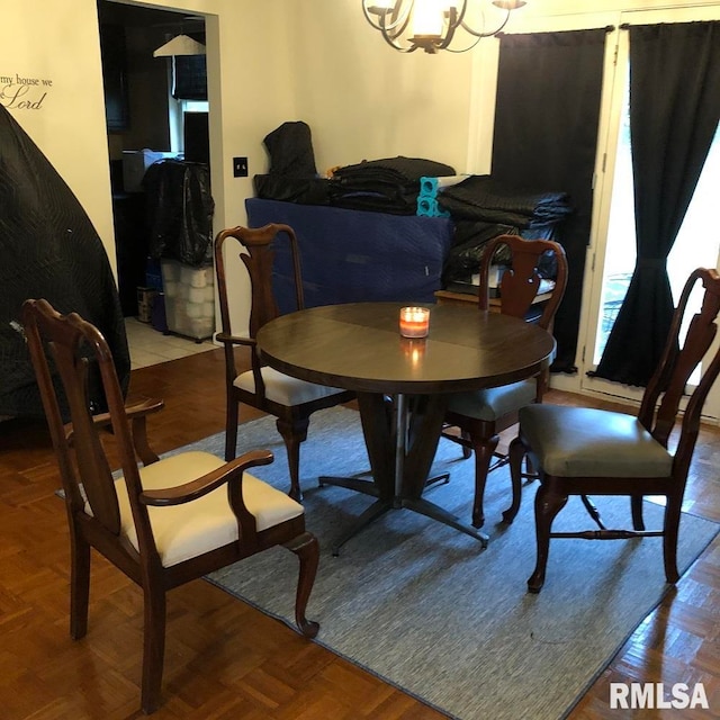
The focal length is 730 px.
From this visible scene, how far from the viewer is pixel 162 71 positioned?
599cm

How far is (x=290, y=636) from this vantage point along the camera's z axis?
6.77 ft

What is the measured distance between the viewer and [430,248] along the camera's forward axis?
3.80 meters

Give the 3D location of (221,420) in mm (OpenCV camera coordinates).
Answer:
(-691, 299, 3639)

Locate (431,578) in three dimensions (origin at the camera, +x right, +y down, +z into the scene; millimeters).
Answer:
(228, 697, 2332)

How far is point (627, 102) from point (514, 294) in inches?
51.6

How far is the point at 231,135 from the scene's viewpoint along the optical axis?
179 inches

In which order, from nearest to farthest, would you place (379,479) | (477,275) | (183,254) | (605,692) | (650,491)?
1. (605,692)
2. (650,491)
3. (379,479)
4. (477,275)
5. (183,254)

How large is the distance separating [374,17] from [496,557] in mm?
2931

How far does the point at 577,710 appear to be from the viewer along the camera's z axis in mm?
1806

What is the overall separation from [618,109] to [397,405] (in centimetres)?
205

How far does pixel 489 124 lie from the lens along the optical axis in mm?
3996

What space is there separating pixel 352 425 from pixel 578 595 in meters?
1.54

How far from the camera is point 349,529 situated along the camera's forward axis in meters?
2.54

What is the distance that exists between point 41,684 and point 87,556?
12.9 inches

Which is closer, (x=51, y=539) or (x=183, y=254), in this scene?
(x=51, y=539)

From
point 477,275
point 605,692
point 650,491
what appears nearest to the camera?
point 605,692

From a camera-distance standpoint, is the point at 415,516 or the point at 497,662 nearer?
the point at 497,662

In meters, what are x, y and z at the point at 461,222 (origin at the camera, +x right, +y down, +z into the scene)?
(0.52, -0.71, 3.76)

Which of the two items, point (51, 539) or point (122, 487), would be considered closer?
point (122, 487)

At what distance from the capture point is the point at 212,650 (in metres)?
2.00

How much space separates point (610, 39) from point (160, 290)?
3.32 metres

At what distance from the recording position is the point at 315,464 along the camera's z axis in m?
3.13
